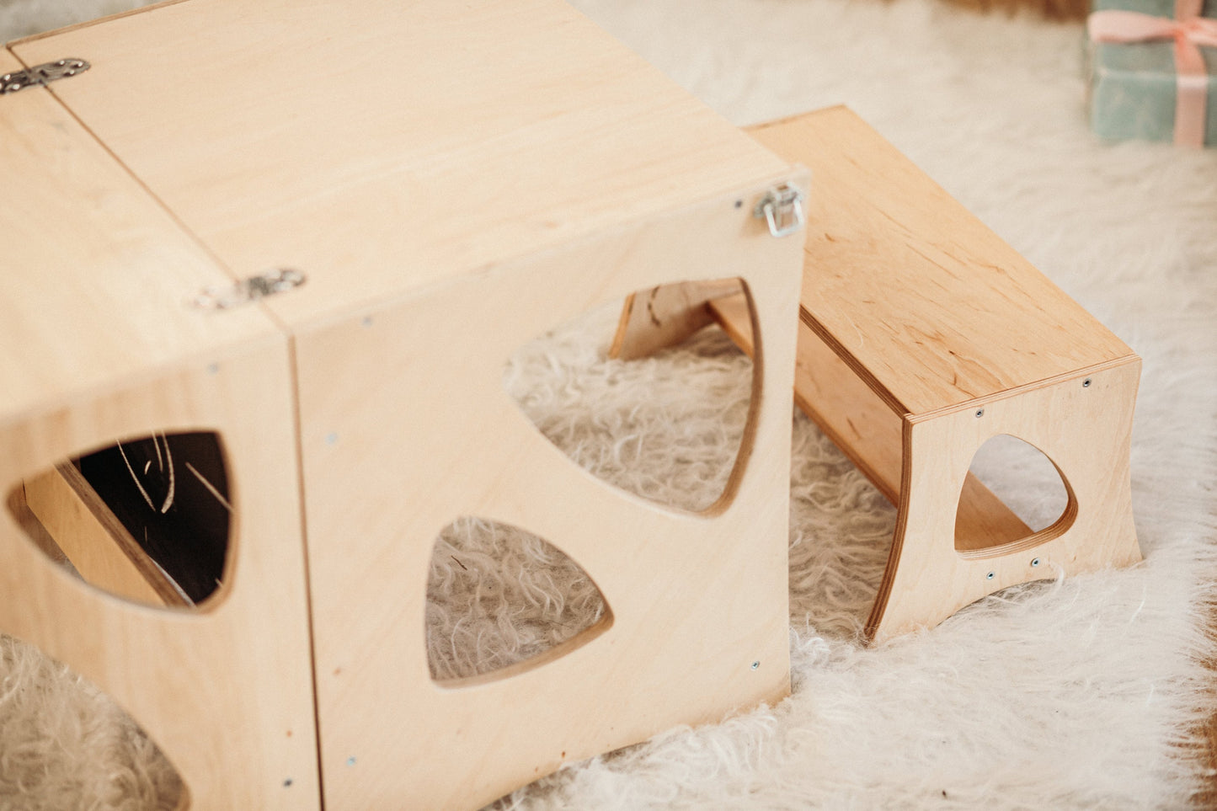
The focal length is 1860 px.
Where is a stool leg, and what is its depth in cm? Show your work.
Location: (1047, 553)
Endpoints: (867, 628), (1139, 376)
Apparent span = √((1139 − 867)² + (628 − 376)²) = 371 px
True span ≈ 26.0 cm
Depth = focal length × true span ÷ apparent span = 1860 × 26.0 ÷ 371 = 130.4 cm
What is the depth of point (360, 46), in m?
1.24
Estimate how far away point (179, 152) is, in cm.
113.6
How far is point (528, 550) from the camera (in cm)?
139.1
